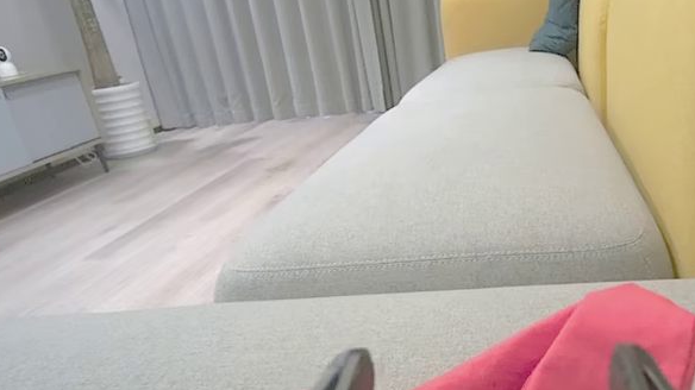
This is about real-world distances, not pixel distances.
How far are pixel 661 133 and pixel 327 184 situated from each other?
481mm

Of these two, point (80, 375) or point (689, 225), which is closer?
point (80, 375)

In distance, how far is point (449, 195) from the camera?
2.509ft

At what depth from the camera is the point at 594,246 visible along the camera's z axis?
622 millimetres

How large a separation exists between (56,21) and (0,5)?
1.112 feet

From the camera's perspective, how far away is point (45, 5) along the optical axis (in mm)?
3674

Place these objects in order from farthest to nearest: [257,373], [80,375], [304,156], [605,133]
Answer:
1. [304,156]
2. [605,133]
3. [80,375]
4. [257,373]

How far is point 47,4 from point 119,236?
1992mm

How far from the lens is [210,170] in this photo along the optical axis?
303.2cm

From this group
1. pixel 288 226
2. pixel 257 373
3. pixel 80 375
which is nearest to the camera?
pixel 257 373

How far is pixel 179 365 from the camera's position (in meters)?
0.441

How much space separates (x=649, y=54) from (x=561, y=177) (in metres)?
0.251

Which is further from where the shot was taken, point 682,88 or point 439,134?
point 439,134

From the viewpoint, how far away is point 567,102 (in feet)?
4.384

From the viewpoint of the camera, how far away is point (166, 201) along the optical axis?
256.3cm

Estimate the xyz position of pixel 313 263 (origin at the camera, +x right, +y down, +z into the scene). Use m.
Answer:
(-0.039, 0.081, 0.716)

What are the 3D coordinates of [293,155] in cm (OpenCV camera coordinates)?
(-24.7, -18.0, 307.6)

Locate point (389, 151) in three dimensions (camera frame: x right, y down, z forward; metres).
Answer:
(0.073, -0.072, 1.039)

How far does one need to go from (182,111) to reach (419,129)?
11.376 feet

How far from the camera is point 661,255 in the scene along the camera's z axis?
0.626 metres

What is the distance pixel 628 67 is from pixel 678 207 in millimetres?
520

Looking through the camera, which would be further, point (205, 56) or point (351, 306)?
point (205, 56)

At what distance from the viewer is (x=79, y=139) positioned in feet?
10.650
